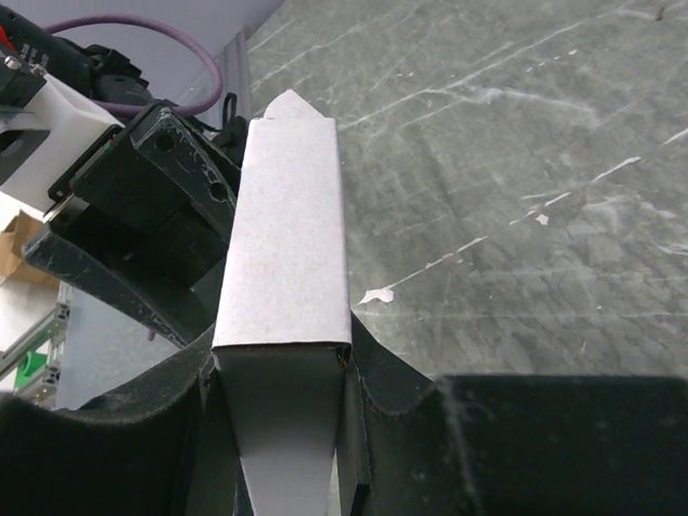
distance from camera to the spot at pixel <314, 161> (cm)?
Somewhere near 11.7 centimeters.
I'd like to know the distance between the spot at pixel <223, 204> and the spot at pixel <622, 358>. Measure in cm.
My estimate is 22.5 centimeters.
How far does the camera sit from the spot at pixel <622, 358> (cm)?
Looks like 26.0 centimeters.
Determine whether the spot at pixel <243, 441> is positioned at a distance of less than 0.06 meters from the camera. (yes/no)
No
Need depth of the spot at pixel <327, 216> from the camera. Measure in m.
I'd say 0.103 meters.
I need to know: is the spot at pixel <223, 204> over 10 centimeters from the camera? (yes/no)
Yes
